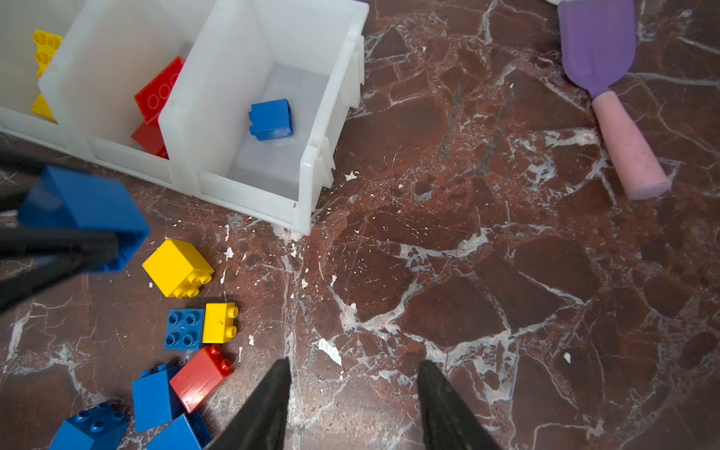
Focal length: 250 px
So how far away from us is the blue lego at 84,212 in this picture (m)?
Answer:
0.119 m.
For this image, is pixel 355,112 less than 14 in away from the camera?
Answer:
Yes.
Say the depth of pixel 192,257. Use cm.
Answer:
Maybe 23.7 cm.
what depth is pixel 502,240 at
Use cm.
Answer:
That's 23.9 cm.
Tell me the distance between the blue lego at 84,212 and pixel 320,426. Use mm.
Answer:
That's roughly 217 mm.
